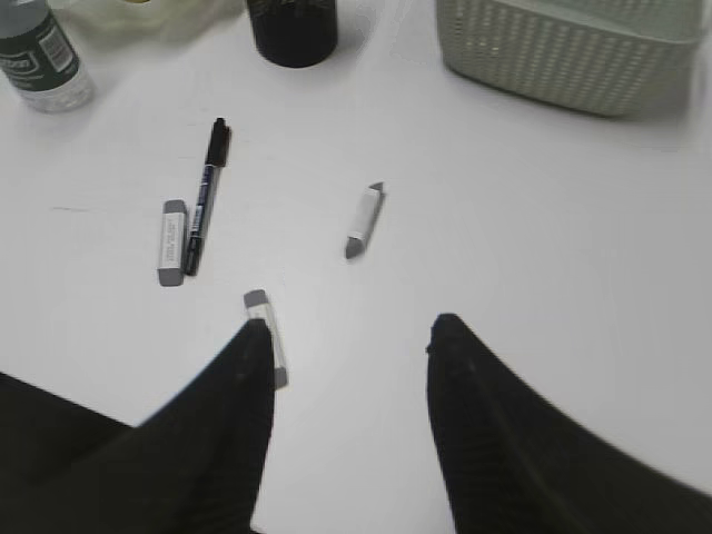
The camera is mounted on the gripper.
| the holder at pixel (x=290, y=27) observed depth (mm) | 435 |
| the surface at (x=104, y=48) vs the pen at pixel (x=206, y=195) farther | surface at (x=104, y=48) |
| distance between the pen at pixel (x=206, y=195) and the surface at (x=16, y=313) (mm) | 142 |
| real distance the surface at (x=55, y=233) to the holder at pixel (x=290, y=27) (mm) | 234 |
